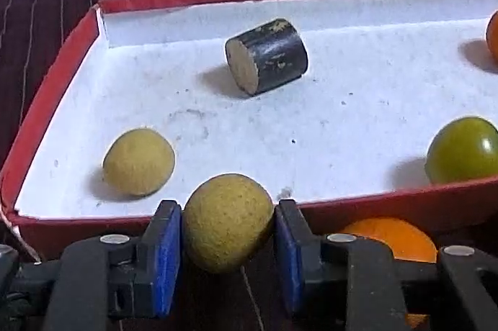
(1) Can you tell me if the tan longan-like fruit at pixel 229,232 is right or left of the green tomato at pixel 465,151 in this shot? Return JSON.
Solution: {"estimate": "left"}
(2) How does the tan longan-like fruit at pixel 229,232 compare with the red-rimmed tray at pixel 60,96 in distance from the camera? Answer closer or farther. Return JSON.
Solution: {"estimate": "closer"}
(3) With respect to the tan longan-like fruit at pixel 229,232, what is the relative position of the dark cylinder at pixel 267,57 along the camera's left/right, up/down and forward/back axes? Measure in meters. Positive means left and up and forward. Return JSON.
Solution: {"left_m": -0.020, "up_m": 0.052, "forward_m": 0.141}
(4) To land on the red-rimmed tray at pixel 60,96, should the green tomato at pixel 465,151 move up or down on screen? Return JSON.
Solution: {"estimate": "up"}
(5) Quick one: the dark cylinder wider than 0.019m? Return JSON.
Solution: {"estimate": true}
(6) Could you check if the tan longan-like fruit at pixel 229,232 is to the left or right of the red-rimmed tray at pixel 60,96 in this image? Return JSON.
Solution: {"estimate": "right"}
